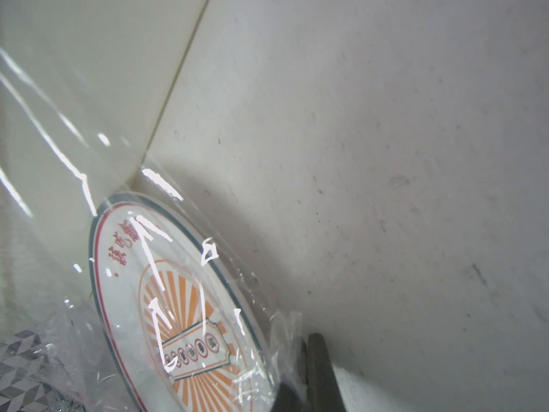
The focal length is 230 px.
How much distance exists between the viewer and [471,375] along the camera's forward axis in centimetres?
6.5

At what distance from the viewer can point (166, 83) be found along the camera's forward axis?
0.352 feet

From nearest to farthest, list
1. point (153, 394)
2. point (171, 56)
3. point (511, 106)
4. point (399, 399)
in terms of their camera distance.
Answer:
point (511, 106), point (399, 399), point (171, 56), point (153, 394)

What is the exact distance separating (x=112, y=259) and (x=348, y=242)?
0.163 meters

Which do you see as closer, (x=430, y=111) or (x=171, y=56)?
(x=430, y=111)

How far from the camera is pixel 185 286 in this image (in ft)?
0.410

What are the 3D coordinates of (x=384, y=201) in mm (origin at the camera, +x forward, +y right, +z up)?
(71, 35, 1)

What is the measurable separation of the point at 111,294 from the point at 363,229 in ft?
0.639

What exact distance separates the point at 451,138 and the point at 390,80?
0.022 meters

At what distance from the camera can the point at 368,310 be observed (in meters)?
0.081

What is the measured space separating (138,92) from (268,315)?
115mm

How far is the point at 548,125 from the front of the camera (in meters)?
0.049

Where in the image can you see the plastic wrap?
[281,332]

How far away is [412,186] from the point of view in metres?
0.066

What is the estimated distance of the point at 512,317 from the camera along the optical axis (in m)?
0.057

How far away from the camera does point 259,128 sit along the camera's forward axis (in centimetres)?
9.0

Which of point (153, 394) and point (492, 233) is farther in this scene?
point (153, 394)

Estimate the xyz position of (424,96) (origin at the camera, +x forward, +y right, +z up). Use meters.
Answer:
(0.061, 0.040, 0.027)
